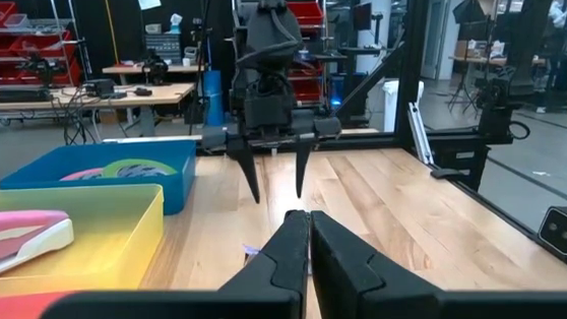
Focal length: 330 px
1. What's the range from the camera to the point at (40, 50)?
362 centimetres
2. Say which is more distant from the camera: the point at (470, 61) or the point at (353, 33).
The point at (470, 61)
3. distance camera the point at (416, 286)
6 centimetres
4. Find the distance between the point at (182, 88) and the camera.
228 centimetres
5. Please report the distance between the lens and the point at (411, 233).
44 centimetres
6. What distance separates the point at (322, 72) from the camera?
359 centimetres
